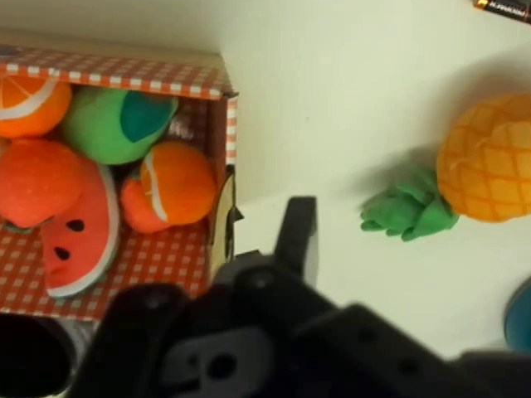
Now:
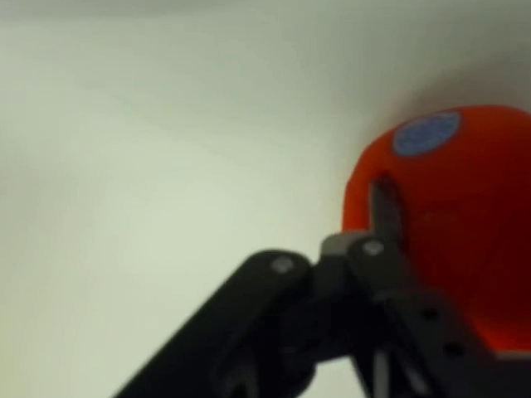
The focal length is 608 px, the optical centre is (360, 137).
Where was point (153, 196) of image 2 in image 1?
out of view
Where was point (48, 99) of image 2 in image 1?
out of view
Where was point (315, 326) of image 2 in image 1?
on the gripper
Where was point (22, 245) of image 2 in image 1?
[264, 4]
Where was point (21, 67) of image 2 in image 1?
out of view
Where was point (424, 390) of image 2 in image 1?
on the gripper
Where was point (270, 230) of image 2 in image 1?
out of view
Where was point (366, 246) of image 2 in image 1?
on the gripper
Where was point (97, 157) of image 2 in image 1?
out of view
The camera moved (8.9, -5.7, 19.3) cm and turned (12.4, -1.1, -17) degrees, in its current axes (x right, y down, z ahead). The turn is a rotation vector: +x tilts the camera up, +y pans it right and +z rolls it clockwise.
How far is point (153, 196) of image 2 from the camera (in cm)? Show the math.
In image 1: out of view, so can't triangulate
Depth by eye ≈ 22.3 cm
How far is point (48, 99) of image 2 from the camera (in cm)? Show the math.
In image 1: out of view, so can't triangulate
Depth by eye ≈ 21.5 cm
